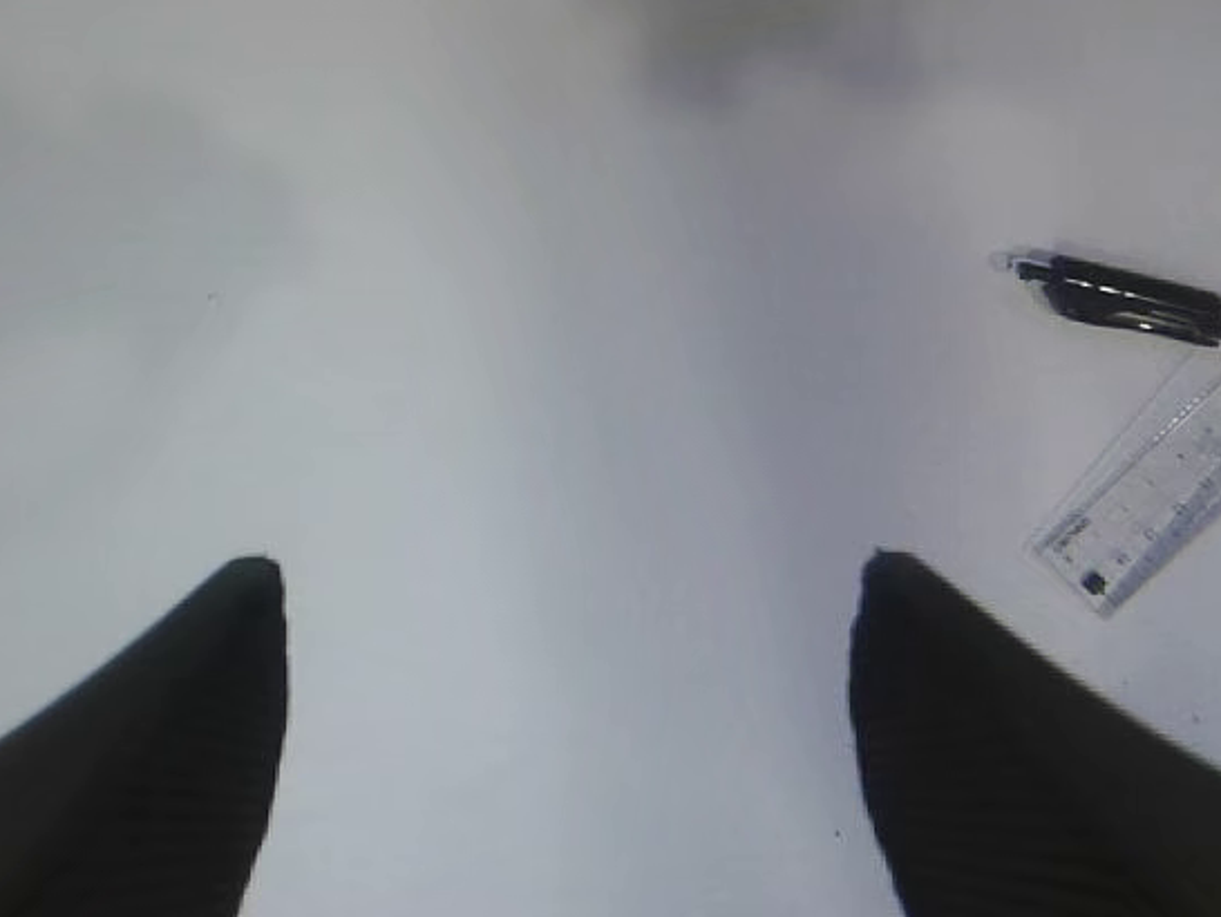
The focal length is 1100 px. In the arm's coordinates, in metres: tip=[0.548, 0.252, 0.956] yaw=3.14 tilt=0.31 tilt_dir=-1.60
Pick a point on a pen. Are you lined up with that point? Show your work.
Pen: pixel (1130, 298)
Where the gripper would land: (554, 421)
Offset right in the image ≈ 0.153 m
Offset up in the image ≈ 0.034 m
Image right, in the arm's axes = (cos(yaw), sin(yaw)) = (cos(3.14), sin(3.14)) = (-1.000, 0.002)
Image up, in the arm's axes = (-sin(yaw), cos(yaw)) = (-0.002, -1.000)
Move = offset right × image right + offset up × image up = 0.153 × (-1.000, 0.002) + 0.034 × (-0.002, -1.000) = (-0.153, -0.034) m
Target = tip + move = (0.548, 0.252) + (-0.153, -0.034) = (0.395, 0.218) m
Length of the move = √((-0.153)² + (-0.034)²) = 0.157 m
Lined up (within 0.02 m)? 0.157 ≥ 0.02, so no
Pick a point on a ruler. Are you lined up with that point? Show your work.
Ruler: pixel (1172, 493)
Where the gripper would land: (554, 421)
Offset right in the image ≈ 0.169 m
Offset up in the image ≈ -0.019 m
Image right, in the arm's axes = (cos(yaw), sin(yaw)) = (cos(3.14), sin(3.14)) = (-1.000, 0.002)
Image up, in the arm's axes = (-sin(yaw), cos(yaw)) = (-0.002, -1.000)
Move = offset right × image right + offset up × image up = 0.169 × (-1.000, 0.002) + (-0.019) × (-0.002, -1.000) = (-0.169, 0.019) m
Target = tip + move = (0.548, 0.252) + (-0.169, 0.019) = (0.379, 0.271) m
Length of the move = √((-0.169)² + 0.019²) = 0.170 m
Lined up (within 0.02 m)? 0.170 ≥ 0.02, so no
